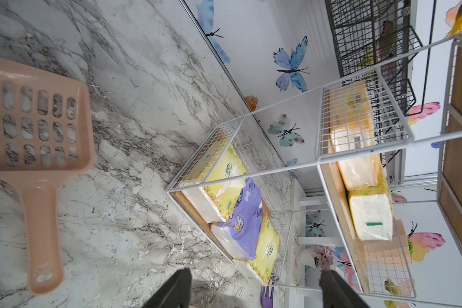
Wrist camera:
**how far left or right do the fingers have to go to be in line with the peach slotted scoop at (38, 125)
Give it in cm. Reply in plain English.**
The side-to-side move that centers the gripper on the peach slotted scoop at (38, 125) is 21.3 centimetres to the left.

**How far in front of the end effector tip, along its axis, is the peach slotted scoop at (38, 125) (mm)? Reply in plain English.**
Measured along the approach axis, the fingertips are short of the peach slotted scoop at (38, 125) by 124 millimetres.

